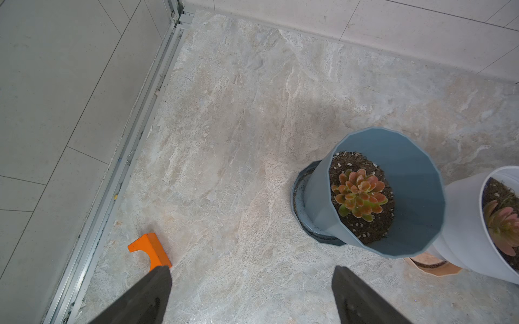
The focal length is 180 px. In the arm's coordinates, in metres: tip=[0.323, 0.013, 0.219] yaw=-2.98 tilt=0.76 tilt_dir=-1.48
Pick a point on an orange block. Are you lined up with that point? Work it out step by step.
Orange block: pixel (146, 243)
Where the gripper would land if it went straight down: (243, 241)
Error right in the picture ≈ -0.140 m
Error up in the picture ≈ 0.001 m
Picture right, in the arm's axes = (cos(yaw), sin(yaw)) = (cos(-2.98), sin(-2.98)) = (-0.987, -0.161)
Picture up, in the arm's axes = (-sin(yaw), cos(yaw)) = (0.161, -0.987)
Move = error right * picture right + error up * picture up = -0.140 * (-0.987, -0.161) + 0.001 * (0.161, -0.987) = (0.138, 0.022) m
Goal = tip + move = (0.323, 0.013) + (0.138, 0.022) = (0.461, 0.035) m
Distance to move = sqrt(0.138^2 + 0.022^2) = 0.140 m
Lined up (within 0.02 m)? 0.140 >= 0.02, so no
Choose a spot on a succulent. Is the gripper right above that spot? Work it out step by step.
Succulent: pixel (359, 197)
Where the gripper would land if it went straight down: (243, 241)
Error right in the picture ≈ 0.145 m
Error up in the picture ≈ 0.054 m
Picture right, in the arm's axes = (cos(yaw), sin(yaw)) = (cos(-2.98), sin(-2.98)) = (-0.987, -0.161)
Picture up, in the arm's axes = (-sin(yaw), cos(yaw)) = (0.161, -0.987)
Move = error right * picture right + error up * picture up = 0.145 * (-0.987, -0.161) + 0.054 * (0.161, -0.987) = (-0.134, -0.077) m
Goal = tip + move = (0.323, 0.013) + (-0.134, -0.077) = (0.189, -0.064) m
Distance to move = sqrt((-0.134)^2 + (-0.077)^2) = 0.155 m
Lined up (within 0.02 m)? 0.155 >= 0.02, so no
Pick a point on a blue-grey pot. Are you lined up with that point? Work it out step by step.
Blue-grey pot: pixel (413, 178)
Where the gripper would land if it went straight down: (243, 241)
Error right in the picture ≈ 0.217 m
Error up in the picture ≈ 0.077 m
Picture right, in the arm's axes = (cos(yaw), sin(yaw)) = (cos(-2.98), sin(-2.98)) = (-0.987, -0.161)
Picture up, in the arm's axes = (-sin(yaw), cos(yaw)) = (0.161, -0.987)
Move = error right * picture right + error up * picture up = 0.217 * (-0.987, -0.161) + 0.077 * (0.161, -0.987) = (-0.202, -0.111) m
Goal = tip + move = (0.323, 0.013) + (-0.202, -0.111) = (0.121, -0.098) m
Distance to move = sqrt((-0.202)^2 + (-0.111)^2) = 0.230 m
Lined up (within 0.02 m)? 0.230 >= 0.02, so no
